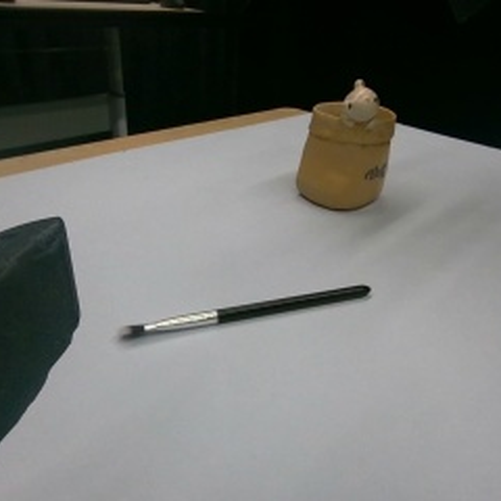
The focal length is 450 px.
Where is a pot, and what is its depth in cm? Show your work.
Position in the image: (345, 157)
Edge pixels: (332, 210), (363, 84)
Size in the image = √((363 − 332)² + (210 − 84)²) = 130 px
Physical size ≈ 10.6 cm
Depth = focal length × physical size ÷ size in the image = 450 × 10.6 ÷ 130 = 36.7 cm
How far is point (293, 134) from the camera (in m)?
0.604
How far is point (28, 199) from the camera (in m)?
0.373
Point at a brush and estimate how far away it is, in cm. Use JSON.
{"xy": [245, 312], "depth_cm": 26.2}
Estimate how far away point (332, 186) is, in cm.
39.0
